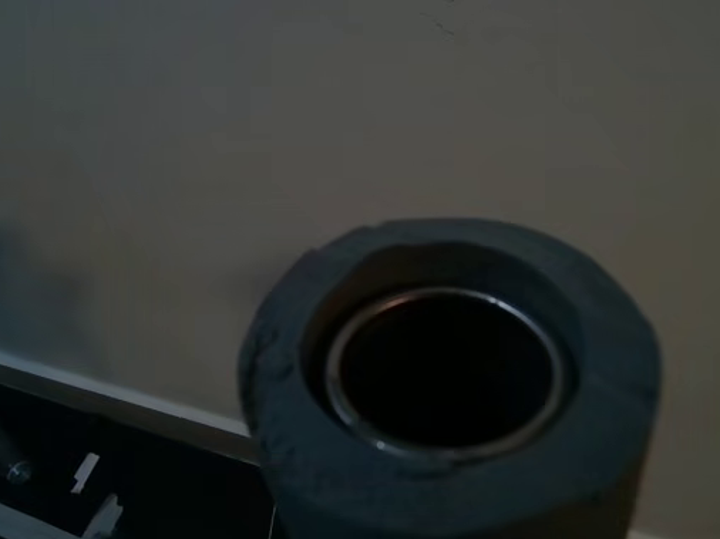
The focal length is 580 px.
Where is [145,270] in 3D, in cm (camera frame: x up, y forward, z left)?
(-0.1, 50.1, 18.6)

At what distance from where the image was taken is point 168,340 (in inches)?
23.21

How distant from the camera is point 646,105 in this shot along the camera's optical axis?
0.253 m

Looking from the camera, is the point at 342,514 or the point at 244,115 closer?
the point at 342,514

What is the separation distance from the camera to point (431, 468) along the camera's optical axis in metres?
0.065

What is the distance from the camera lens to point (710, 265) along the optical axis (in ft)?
1.012

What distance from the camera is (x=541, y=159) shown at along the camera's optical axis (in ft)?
0.960

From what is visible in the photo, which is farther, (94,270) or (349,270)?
(94,270)

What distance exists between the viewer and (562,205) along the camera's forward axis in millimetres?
310

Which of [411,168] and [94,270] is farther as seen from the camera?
[94,270]

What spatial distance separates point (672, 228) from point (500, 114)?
0.111 m

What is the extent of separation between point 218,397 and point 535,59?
526 mm

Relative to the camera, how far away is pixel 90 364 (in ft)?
2.286

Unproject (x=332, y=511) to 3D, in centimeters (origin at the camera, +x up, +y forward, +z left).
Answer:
(-2.6, 6.2, 0.3)

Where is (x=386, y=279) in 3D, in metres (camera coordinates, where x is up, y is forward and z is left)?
(-0.001, 0.085, -0.004)

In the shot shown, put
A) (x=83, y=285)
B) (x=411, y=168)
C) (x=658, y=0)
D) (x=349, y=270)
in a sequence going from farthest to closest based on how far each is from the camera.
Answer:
(x=83, y=285)
(x=411, y=168)
(x=658, y=0)
(x=349, y=270)

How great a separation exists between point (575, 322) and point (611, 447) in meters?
0.019

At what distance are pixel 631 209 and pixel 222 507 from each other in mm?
608

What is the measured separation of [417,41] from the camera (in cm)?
26.4

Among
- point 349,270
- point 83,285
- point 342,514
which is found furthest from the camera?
point 83,285

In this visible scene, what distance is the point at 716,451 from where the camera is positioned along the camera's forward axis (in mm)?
434

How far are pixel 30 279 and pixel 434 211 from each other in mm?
451

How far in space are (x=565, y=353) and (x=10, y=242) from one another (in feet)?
1.907
